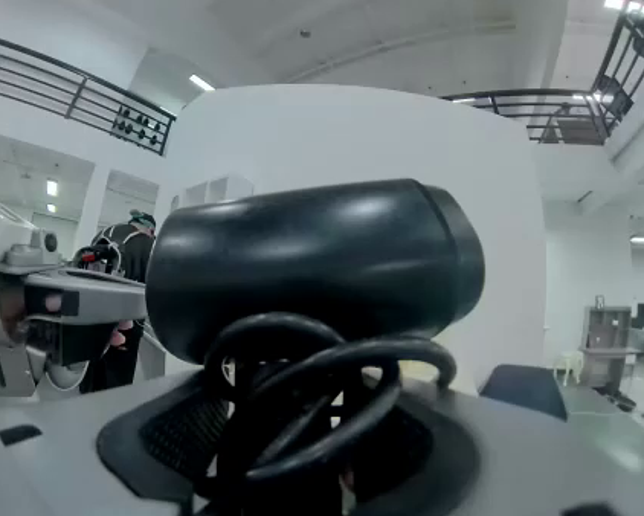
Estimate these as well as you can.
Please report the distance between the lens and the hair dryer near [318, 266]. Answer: 8.8cm.
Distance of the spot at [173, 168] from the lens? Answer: 243.1cm.
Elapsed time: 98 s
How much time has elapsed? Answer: 98 seconds
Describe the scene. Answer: A large black cylindrical object with a looped black cord fills the middle of the view, right in front of the camera. Behind it is a big white wall in a bright, high-ceilinged room with black railings on an upper level. On the left, a person in dark clothing stands near some grey and black equipment.
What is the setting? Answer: It is a bright indoor space with white walls, a high ceiling and an upper level with railings.
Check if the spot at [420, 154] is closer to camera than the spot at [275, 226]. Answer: Nope.
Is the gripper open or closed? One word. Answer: Closed
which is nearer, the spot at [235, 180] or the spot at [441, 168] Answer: The spot at [441, 168].
